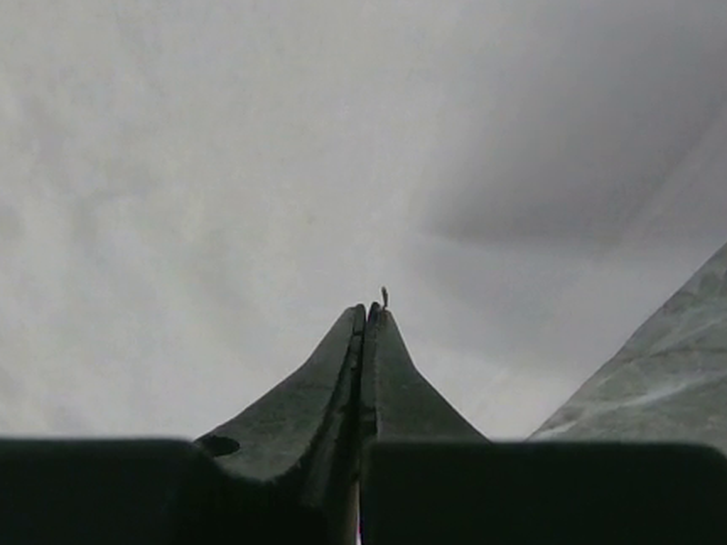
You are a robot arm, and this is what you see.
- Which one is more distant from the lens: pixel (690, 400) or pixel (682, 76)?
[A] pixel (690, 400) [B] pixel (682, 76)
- [A] pixel (690, 400)
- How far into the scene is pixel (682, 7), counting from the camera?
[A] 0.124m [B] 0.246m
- [A] 0.124m
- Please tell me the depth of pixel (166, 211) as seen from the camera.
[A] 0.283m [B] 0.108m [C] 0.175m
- [C] 0.175m
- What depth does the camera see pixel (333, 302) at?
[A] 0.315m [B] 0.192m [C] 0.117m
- [B] 0.192m
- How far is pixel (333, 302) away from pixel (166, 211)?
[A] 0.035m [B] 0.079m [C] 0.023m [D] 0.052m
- [D] 0.052m
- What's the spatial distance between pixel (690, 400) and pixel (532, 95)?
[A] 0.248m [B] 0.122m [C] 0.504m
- [B] 0.122m
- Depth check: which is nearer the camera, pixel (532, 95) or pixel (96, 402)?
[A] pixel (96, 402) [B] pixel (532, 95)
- [B] pixel (532, 95)
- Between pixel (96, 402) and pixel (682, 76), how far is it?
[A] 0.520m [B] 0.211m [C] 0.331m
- [B] 0.211m
